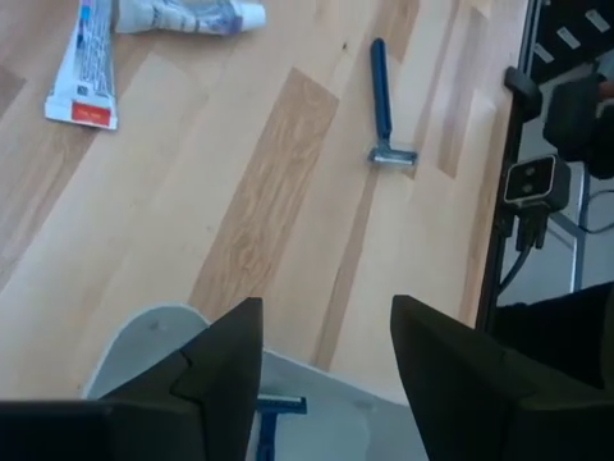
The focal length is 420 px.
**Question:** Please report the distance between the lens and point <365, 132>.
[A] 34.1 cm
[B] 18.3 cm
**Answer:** [A] 34.1 cm

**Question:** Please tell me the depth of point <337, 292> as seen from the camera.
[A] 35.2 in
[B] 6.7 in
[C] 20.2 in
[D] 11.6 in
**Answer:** [D] 11.6 in

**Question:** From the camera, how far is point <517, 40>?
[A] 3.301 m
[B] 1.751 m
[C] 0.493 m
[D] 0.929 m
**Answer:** [C] 0.493 m

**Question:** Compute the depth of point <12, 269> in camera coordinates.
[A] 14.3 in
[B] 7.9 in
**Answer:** [B] 7.9 in

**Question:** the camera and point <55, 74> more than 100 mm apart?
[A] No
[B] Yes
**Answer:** [B] Yes

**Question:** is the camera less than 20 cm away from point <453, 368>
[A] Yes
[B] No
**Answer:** [A] Yes

